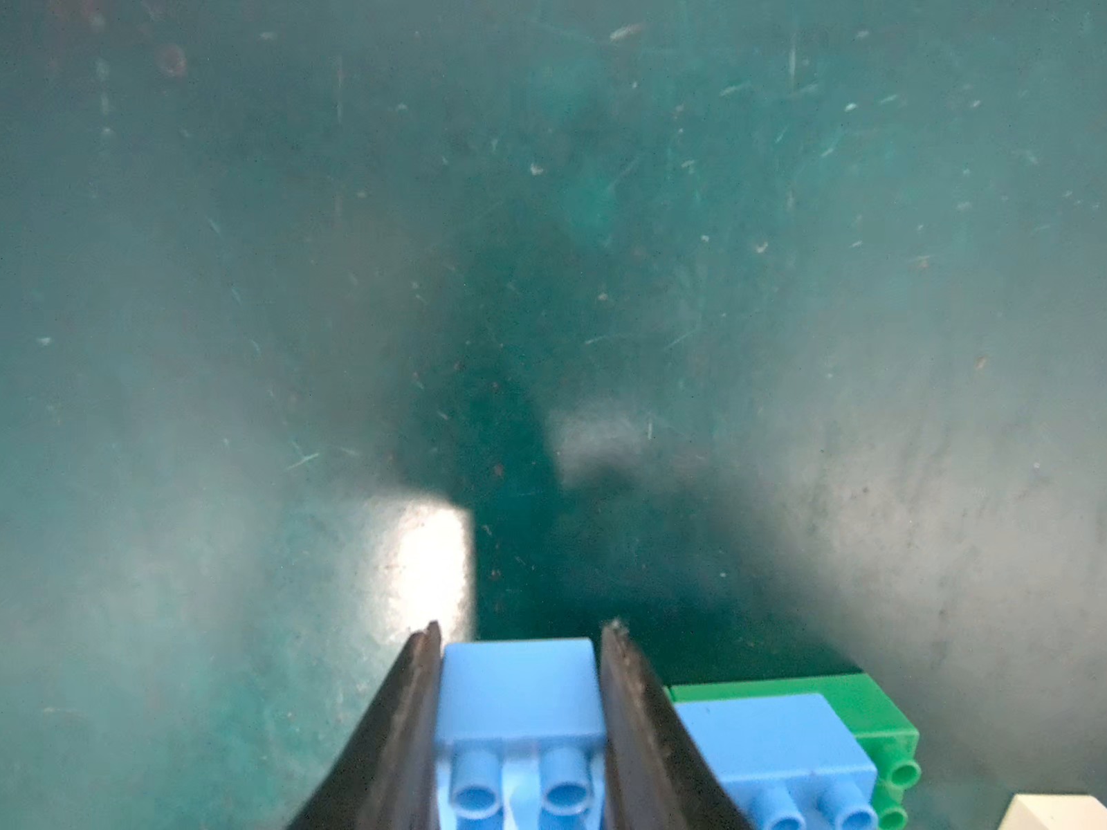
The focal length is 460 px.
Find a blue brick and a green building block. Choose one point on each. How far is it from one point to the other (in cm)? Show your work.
Blue brick: pixel (519, 733), depth ~ 8.0 cm
Green building block: pixel (874, 718), depth ~ 12.7 cm
Difference in the image plane ~ 10.1 cm
Depth difference = 12.7 - 8.0 = 4.7 cm
Straight-line distance = sqrt(difference in the image plane**2 + depth difference**2) = sqrt(10.1**2 + 4.7**2) = 11.1 cm
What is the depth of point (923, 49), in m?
0.101
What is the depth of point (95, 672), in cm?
12.7
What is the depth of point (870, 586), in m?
0.138
